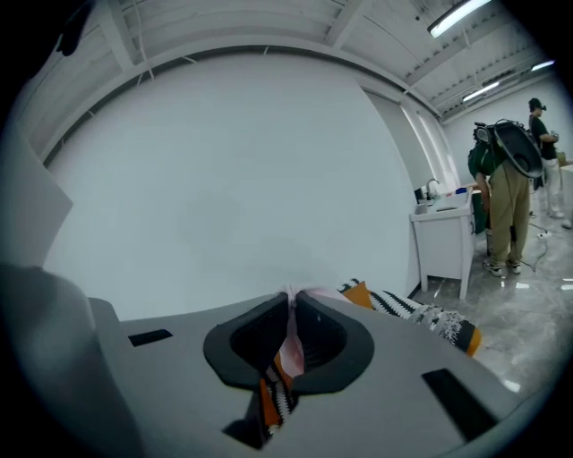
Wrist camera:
depth of the surface at (306, 210) -> roughly 27.3 inches
depth of the surface at (211, 175) -> roughly 22.2 inches
depth of the surface at (264, 215) -> roughly 24.8 inches
depth of the surface at (398, 202) -> roughly 36.6 inches
depth of the surface at (346, 203) -> roughly 30.3 inches
